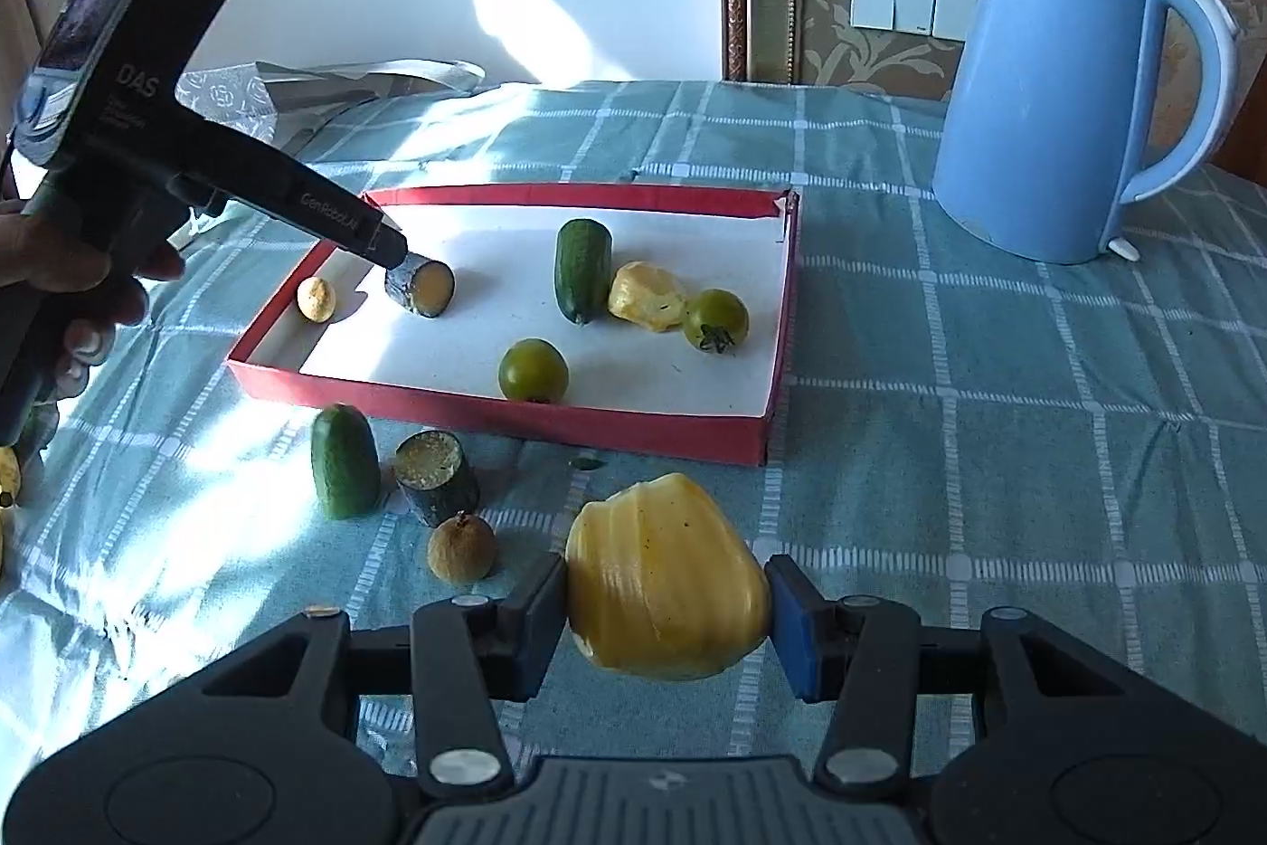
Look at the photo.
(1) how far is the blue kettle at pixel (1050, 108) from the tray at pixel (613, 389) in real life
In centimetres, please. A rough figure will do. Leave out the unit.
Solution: 33
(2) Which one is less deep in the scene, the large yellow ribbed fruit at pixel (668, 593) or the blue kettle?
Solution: large yellow ribbed fruit
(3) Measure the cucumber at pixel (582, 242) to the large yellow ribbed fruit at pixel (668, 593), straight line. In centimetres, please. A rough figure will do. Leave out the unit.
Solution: 29
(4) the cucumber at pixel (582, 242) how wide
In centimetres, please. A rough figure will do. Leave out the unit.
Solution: 3
